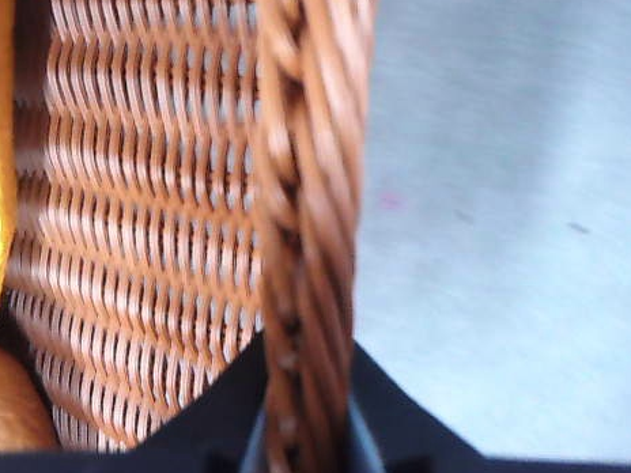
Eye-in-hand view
Estimate the distance from the camera to pixel 71,159. Give it in cm.
Answer: Approx. 19.1 cm.
Point to the basket.
Answer: 306,166
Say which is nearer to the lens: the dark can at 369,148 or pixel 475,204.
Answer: Not in this picture.
